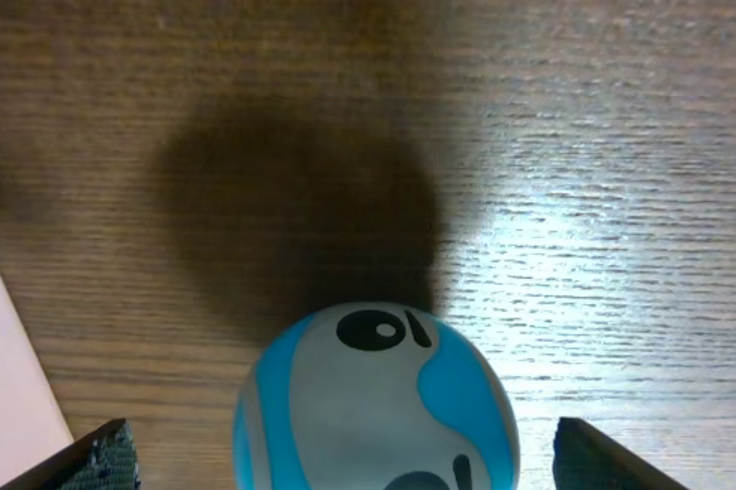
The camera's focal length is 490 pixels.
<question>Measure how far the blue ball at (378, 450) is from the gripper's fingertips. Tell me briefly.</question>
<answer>2.0 centimeters away.</answer>
